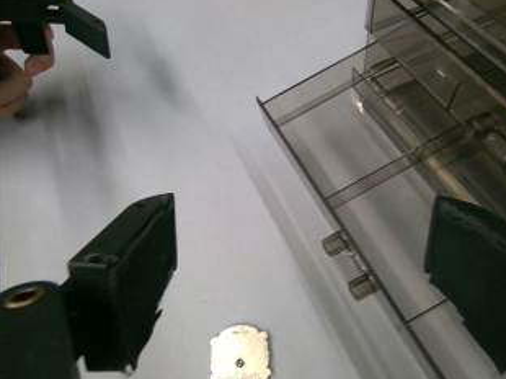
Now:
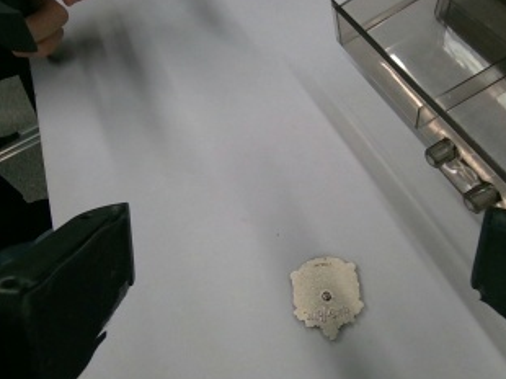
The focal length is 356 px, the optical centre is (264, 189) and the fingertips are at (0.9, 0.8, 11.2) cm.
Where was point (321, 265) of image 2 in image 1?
[238, 333]
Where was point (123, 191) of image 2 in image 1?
[68, 248]
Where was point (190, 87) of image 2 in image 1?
[140, 152]
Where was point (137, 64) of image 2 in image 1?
[95, 126]
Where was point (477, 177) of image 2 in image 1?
[361, 269]
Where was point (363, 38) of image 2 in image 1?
[277, 131]
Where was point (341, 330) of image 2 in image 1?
out of view
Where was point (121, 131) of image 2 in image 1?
[74, 191]
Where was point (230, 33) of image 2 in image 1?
[182, 102]
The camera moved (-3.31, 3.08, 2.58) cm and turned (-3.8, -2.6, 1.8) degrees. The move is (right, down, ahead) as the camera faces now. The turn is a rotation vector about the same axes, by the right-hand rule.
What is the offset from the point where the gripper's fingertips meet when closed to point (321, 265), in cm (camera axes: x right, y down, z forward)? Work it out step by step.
Same point in image 1: (238, 333)
Lens distortion: small
Without the rotation = (238, 333) rotated by (3.8, 2.6, -1.8) degrees = (259, 306)
Parallax in x = 259 - 321 = -62 px
Pixels from centre = 259 - 264 = -5 px
Depth = (focal length * move right - pixels from centre * move ahead) / parallax = (356 * (-3.31) - (-5) * 2.58) / (-62) = (-1178.36 - (-12.9)) / (-62) = -1165.46 / (-62) = 18.8 cm
Right of the camera = (x - centre x) * depth / focal length = (321 - 264) * 18.8 / 356 = 3.0 cm
Down from the camera = (y - centre y) * depth / focal length = (265 - 189) * 18.8 / 356 = 4.0 cm
Offset = (right, down, depth) - fingertips = (3.0, 4.0, 18.8) - (0.9, 0.8, 11.2) = (2.1, 3.2, 7.6) cm
Between the fingers? no
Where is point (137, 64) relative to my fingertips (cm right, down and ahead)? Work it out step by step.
Same point in image 1: (95, 126)
Lens distortion: small
Without the rotation = (95, 126) rotated by (3.8, 2.6, -1.8) degrees = (110, 108)
Parallax in y = 108 - 64 = 44 px
Pixels from centre = 108 - 189 = -81 px
Depth = (focal length * move down - pixels from centre * move ahead) / parallax = (356 * 3.08 - (-81) * 2.58) / 44 = (1096.48 - (-208.98)) / 44 = 1305.46 / 44 = 29.7 cm
Right of the camera = (x - centre x) * depth / focal length = (137 - 264) * 29.7 / 356 = -10.6 cm
Down from the camera = (y - centre y) * depth / focal length = (64 - 189) * 29.7 / 356 = -10.4 cm
Offset = (right, down, depth) - fingertips = (-10.6, -10.4, 29.7) - (0.9, 0.8, 11.2) = (-11.5, -11.2, 18.5) cm
Between the fingers? no
